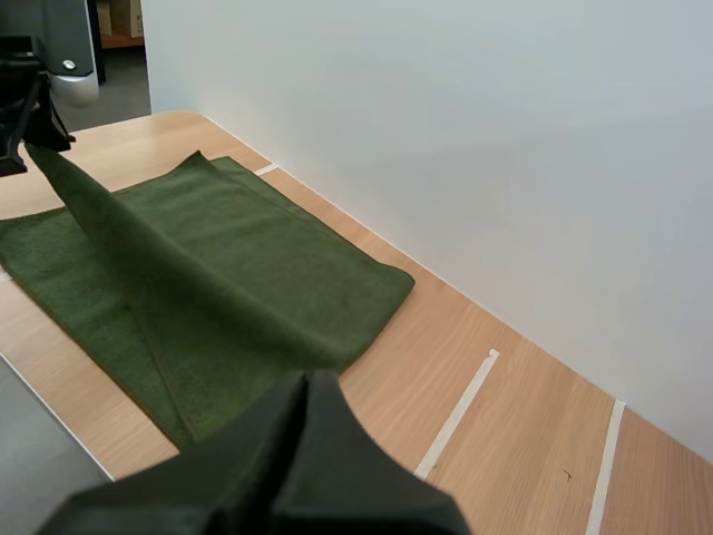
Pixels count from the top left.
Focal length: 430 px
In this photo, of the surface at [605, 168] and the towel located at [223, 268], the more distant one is the towel located at [223, 268].
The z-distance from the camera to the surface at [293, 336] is 19.0 inches.
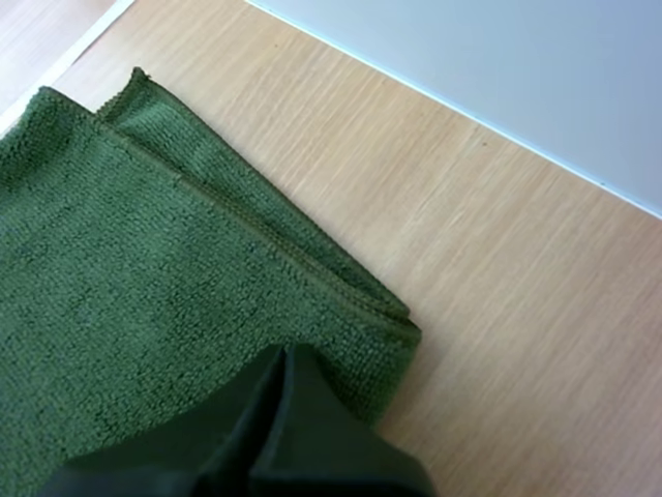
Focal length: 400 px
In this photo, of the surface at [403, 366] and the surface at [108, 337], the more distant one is the surface at [108, 337].
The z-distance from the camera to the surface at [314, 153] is 6.3 inches.
